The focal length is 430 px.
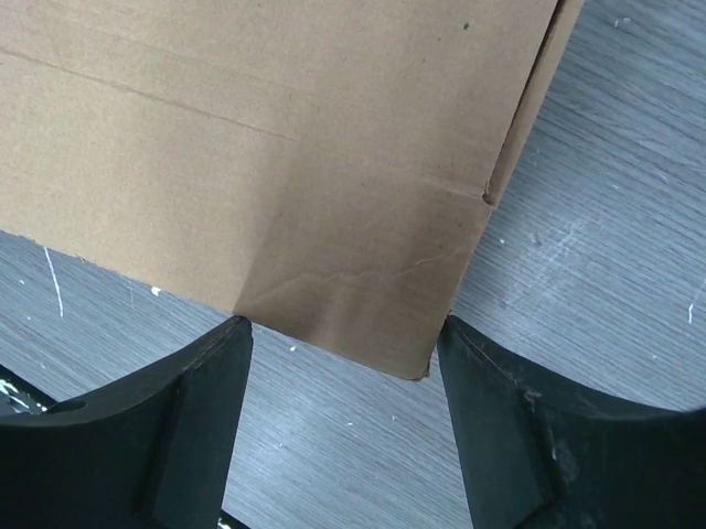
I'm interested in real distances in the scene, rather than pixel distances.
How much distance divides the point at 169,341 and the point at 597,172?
22.0cm

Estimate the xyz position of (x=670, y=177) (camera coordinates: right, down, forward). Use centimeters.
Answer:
(11.9, -3.4, 15.8)

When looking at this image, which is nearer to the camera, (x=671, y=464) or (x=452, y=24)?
(x=671, y=464)

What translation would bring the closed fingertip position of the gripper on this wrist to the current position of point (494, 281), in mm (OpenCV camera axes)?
(65, -13, 35)

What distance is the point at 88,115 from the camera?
13.4 cm

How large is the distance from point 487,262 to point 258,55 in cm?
12.0

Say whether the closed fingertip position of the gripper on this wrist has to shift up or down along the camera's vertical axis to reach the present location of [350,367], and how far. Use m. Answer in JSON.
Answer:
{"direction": "down", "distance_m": 0.031}

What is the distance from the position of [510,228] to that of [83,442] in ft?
0.53

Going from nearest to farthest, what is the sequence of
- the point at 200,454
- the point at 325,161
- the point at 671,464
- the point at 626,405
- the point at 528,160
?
1. the point at 671,464
2. the point at 626,405
3. the point at 200,454
4. the point at 325,161
5. the point at 528,160

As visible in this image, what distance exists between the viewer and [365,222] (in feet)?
0.41

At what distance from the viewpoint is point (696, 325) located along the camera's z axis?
170 millimetres

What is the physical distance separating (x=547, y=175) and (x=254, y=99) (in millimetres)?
115

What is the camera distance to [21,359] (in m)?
0.27

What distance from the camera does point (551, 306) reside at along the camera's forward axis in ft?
0.60

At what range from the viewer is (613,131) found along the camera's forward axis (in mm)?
158

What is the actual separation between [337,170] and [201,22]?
0.06m

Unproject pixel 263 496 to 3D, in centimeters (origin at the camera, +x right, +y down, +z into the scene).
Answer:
(-5.0, 13.4, 25.4)

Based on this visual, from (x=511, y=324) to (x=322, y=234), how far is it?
0.342 feet

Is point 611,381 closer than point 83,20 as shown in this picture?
No

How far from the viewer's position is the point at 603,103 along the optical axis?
156 mm

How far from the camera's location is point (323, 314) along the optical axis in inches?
5.43

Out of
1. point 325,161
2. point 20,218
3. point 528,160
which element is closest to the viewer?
point 325,161

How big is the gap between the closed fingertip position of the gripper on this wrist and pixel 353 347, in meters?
0.01

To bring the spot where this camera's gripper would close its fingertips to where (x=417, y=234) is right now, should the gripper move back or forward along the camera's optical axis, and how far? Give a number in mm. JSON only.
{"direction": "back", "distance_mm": 24}

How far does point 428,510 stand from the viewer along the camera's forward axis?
0.23 m

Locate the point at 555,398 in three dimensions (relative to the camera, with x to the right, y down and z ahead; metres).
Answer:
(0.036, 0.023, 0.075)

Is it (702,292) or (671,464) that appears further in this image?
(702,292)
